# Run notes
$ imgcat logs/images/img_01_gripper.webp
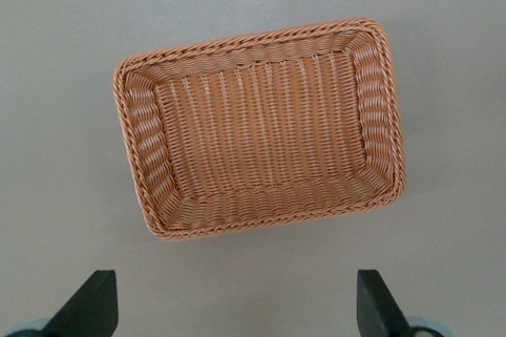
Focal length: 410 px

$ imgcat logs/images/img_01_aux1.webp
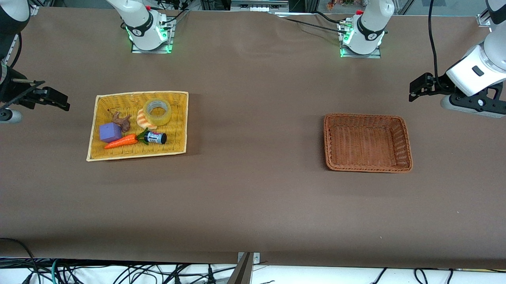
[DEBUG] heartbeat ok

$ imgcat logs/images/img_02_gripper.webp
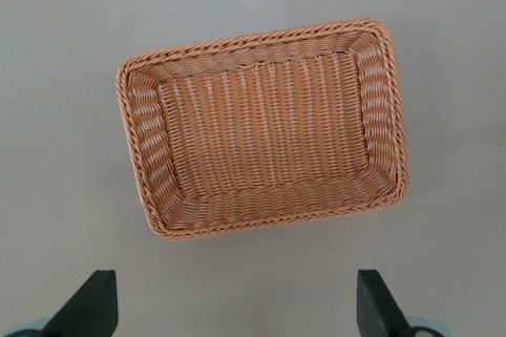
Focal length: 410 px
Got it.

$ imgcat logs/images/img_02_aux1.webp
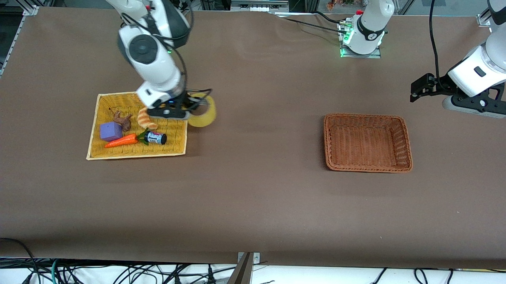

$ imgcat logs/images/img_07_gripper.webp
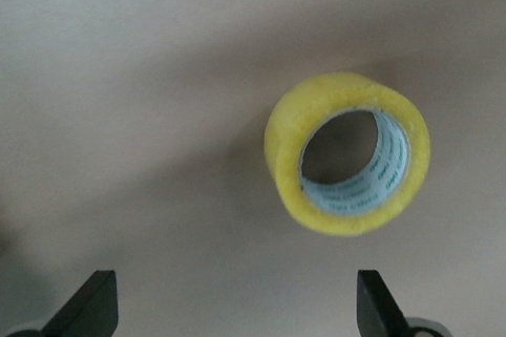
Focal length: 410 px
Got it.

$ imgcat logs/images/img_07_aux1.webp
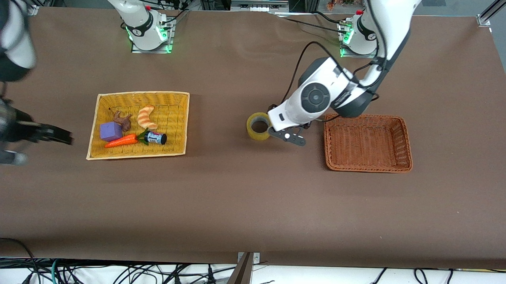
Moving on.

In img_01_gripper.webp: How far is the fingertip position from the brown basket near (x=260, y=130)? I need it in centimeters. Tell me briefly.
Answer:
40.4 cm from the fingertips.
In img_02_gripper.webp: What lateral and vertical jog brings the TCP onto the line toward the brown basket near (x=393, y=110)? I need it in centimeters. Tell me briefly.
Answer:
That's 17.1 cm right and 5.0 cm up.
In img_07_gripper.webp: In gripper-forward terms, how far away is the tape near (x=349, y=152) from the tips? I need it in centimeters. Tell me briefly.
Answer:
The tape near (x=349, y=152) is 16.3 cm ahead.
